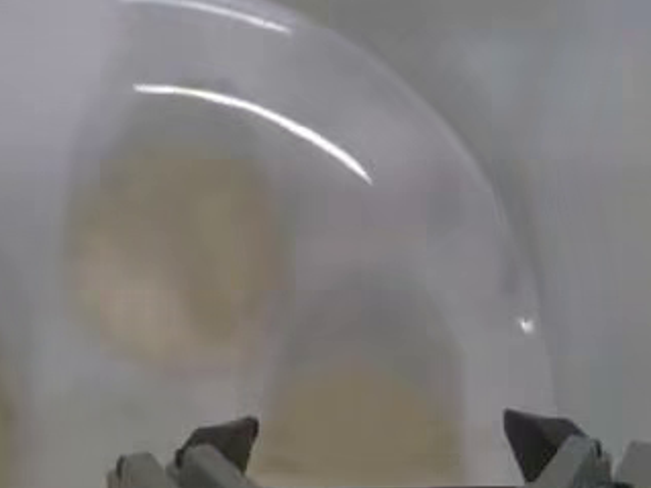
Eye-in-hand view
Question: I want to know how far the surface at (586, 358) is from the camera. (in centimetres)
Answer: About 29.5 cm.

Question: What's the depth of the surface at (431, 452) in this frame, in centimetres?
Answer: The depth is 27.5 cm.

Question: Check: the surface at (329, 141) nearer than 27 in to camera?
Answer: Yes.

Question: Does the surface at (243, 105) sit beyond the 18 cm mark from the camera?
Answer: Yes.

